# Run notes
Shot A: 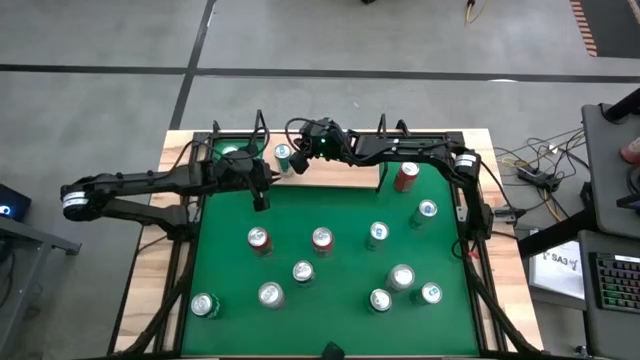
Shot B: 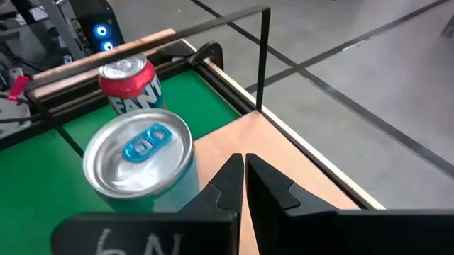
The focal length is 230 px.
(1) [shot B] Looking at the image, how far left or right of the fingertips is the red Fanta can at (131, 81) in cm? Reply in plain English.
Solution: Close to 11 cm to the left.
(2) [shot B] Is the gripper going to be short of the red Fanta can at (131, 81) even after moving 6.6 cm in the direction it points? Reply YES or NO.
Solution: YES
